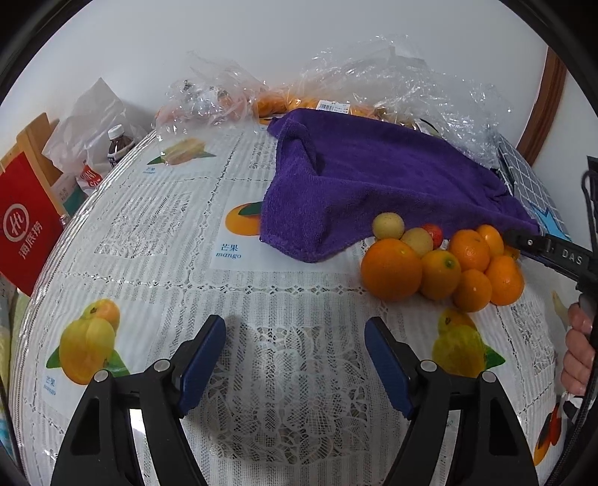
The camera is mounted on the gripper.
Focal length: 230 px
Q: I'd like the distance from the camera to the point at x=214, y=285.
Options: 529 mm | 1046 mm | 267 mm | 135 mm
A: 135 mm
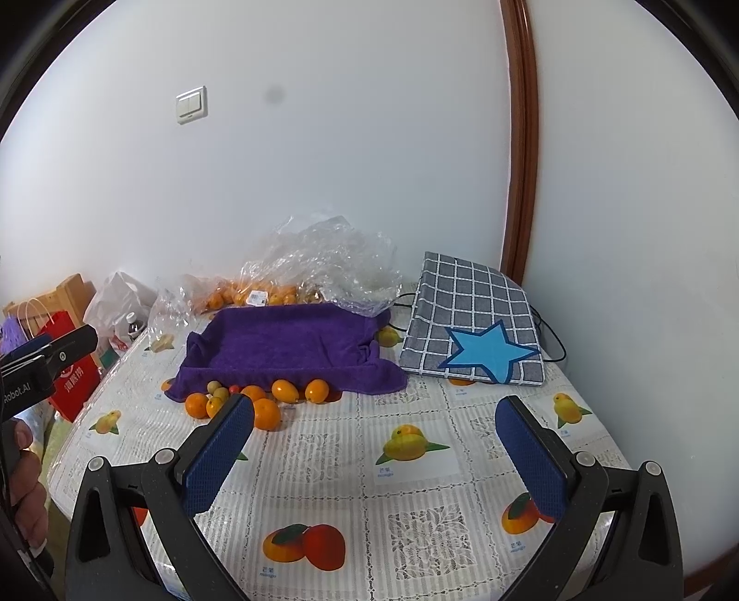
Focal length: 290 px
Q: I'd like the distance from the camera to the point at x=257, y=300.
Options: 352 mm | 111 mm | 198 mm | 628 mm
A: 628 mm
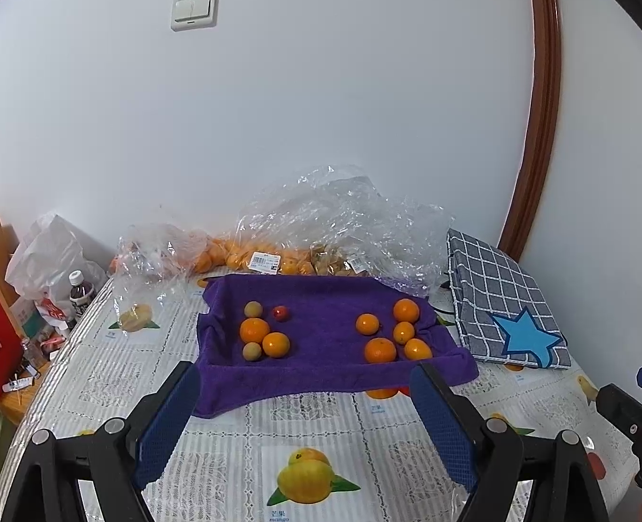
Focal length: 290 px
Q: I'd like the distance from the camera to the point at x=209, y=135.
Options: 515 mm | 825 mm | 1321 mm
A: 515 mm
